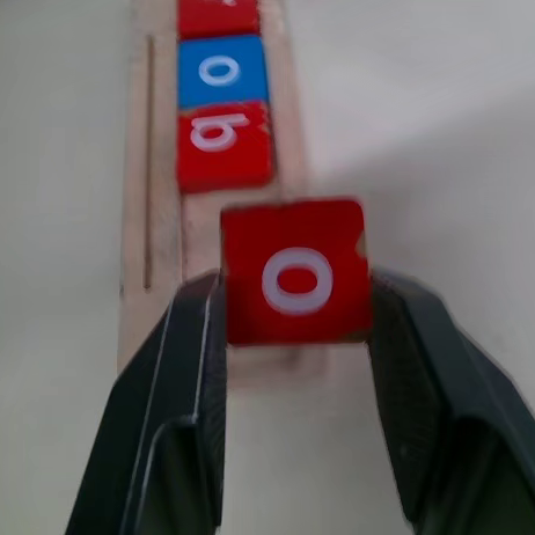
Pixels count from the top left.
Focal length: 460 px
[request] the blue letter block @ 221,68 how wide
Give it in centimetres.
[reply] roughly 3.1 cm
